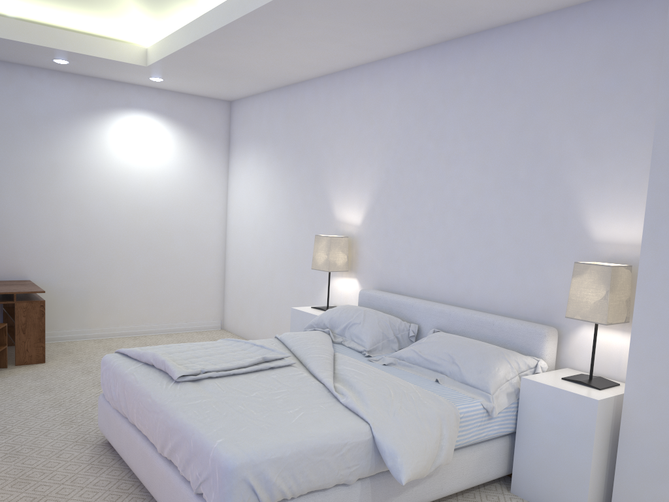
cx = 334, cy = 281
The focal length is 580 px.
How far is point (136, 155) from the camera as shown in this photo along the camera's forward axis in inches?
226

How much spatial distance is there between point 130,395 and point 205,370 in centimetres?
36

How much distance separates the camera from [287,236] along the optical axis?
539cm

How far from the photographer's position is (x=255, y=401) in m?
2.51

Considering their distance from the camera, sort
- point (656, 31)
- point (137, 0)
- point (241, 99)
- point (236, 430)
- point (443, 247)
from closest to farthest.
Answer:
1. point (236, 430)
2. point (656, 31)
3. point (443, 247)
4. point (137, 0)
5. point (241, 99)

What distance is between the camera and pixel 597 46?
9.63 ft

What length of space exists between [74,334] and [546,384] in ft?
14.9

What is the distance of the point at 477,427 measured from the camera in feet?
8.93

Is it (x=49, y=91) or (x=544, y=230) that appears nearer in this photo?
(x=544, y=230)

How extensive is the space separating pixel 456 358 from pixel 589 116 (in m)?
1.43

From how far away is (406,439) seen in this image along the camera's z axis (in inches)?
92.1

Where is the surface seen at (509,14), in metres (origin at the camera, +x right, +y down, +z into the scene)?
(0.98, -1.49, 3.22)

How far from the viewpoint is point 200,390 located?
8.59 ft

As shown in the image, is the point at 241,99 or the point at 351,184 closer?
the point at 351,184

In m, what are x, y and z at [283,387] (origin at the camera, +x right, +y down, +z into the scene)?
(-0.24, 0.49, 2.72)

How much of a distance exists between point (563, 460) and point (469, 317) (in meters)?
1.01

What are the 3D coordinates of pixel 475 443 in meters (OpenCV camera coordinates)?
(0.68, 0.78, 2.81)

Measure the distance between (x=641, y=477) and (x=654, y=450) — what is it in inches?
5.7

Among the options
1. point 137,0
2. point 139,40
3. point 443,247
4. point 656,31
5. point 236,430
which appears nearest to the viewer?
point 236,430

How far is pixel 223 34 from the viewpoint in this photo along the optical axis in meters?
3.87

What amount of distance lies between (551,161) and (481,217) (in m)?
0.56

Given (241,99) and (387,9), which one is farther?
(241,99)

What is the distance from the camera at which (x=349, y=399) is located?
2.53 meters
